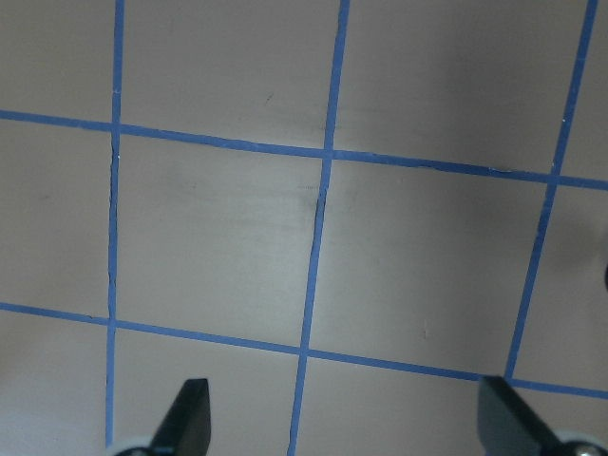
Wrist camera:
Q: At what distance from the camera does the point at (96, 436) appear?
A: 23.0 inches
Q: Does the point at (421, 227) fall at a range of less than 12 inches from the camera? Reply YES or NO.
A: NO
Q: Let me know the depth of the point at (286, 100).
A: 18.7 inches
Q: What's the range from the camera to the point at (576, 329)?
A: 19.5 inches
